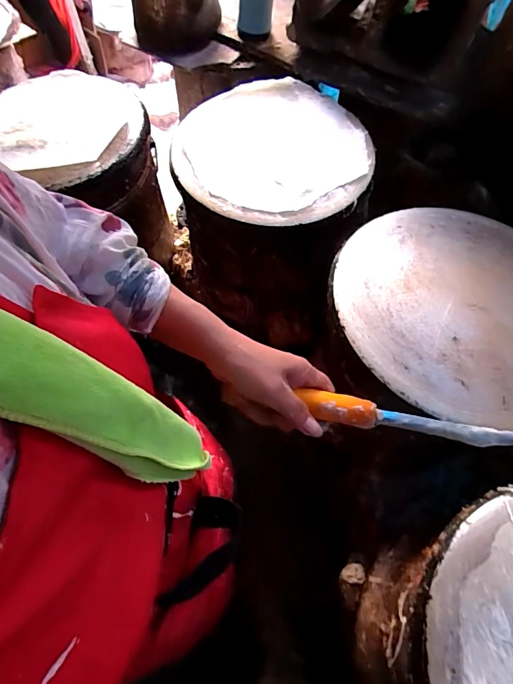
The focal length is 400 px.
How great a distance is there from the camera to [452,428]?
1.257 feet

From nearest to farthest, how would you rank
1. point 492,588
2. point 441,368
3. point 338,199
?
point 492,588 → point 441,368 → point 338,199

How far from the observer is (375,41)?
0.879 metres

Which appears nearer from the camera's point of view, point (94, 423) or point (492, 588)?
point (94, 423)

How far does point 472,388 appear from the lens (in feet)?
1.750

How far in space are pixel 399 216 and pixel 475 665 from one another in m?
0.575

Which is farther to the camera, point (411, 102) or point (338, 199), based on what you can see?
point (411, 102)

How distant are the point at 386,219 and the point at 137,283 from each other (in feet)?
1.551

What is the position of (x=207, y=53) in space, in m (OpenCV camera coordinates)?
(-0.130, -0.761, 0.980)

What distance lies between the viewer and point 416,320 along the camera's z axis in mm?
570

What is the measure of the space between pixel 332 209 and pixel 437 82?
1.482 ft

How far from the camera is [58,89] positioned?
34.96 inches

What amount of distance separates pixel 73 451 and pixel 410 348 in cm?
44.9

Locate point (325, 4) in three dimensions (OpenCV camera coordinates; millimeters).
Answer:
(166, -820, 902)

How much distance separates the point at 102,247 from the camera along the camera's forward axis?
36.4 centimetres

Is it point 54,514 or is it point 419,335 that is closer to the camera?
point 54,514

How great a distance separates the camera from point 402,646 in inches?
19.63

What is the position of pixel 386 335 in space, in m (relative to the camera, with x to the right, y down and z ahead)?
(0.177, -0.014, 0.561)

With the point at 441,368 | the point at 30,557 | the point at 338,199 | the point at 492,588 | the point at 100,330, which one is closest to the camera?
the point at 30,557

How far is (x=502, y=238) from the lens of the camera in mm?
654

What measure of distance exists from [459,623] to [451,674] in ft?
0.135

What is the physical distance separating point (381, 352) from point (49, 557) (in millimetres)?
444

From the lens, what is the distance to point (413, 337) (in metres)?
0.561
